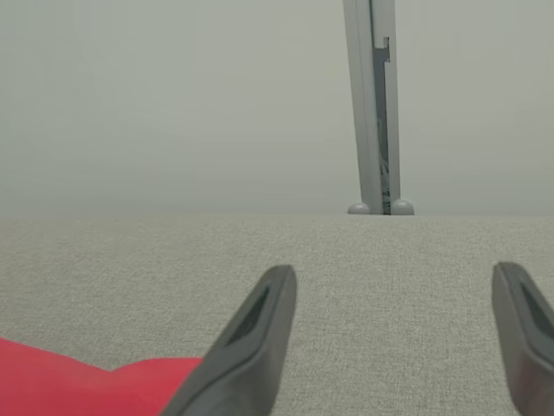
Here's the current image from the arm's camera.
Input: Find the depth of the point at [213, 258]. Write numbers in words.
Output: four hundred sixty-seven millimetres
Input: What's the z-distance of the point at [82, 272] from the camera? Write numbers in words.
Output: four hundred seventy-nine millimetres
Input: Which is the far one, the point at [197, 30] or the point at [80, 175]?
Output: the point at [80, 175]
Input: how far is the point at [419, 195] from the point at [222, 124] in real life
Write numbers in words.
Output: three hundred forty-eight millimetres
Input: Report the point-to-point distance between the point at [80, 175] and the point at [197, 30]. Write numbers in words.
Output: three hundred sixty-six millimetres
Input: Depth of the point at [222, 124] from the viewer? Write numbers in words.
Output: eight hundred forty-eight millimetres
